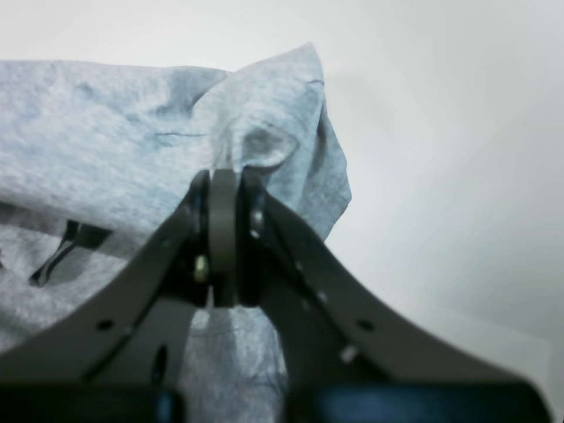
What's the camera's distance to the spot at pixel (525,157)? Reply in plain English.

It's 298 mm away.

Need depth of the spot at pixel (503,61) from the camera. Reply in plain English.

Depth: 293 mm.

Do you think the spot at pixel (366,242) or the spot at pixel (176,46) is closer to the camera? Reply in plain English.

Going with the spot at pixel (176,46).

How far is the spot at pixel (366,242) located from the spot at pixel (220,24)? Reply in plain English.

approx 188 mm

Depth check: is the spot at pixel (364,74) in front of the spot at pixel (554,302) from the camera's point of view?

Yep

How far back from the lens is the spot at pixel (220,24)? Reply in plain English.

Maybe 219 mm.

